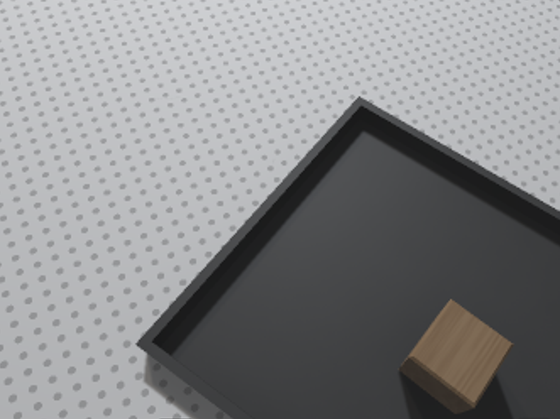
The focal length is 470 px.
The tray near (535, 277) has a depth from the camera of 10 in.
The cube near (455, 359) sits 8 in from the camera.
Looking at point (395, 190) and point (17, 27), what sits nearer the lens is point (395, 190).
